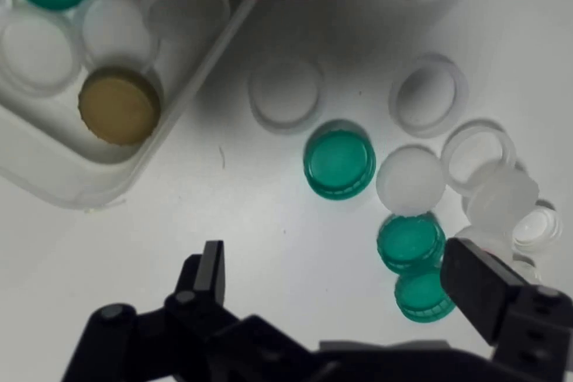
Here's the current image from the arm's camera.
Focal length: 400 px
Input: If the gold lid at (120,102) were spun around to face directly away from the green cap at (338,156), which side of the picture would it be facing, left or right?
Output: left
Input: If the green cap at (338,156) had been mistakenly moved to exactly where the gold lid at (120,102) is, which way would it need to go back in the image, left or right?
Output: right
